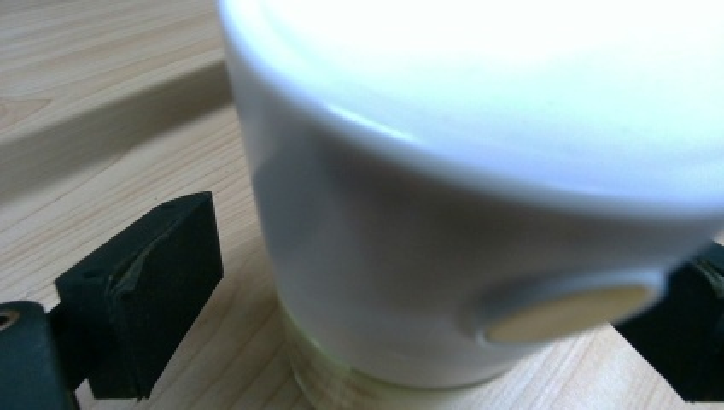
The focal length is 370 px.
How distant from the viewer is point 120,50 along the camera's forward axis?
0.214 meters

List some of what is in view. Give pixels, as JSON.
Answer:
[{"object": "white cup", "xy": [444, 212]}]

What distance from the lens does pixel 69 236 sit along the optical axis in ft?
0.465

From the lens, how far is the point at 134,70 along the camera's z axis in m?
0.205

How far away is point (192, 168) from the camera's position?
0.171 meters

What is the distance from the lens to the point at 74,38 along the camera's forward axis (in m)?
0.217

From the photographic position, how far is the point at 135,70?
0.673 ft
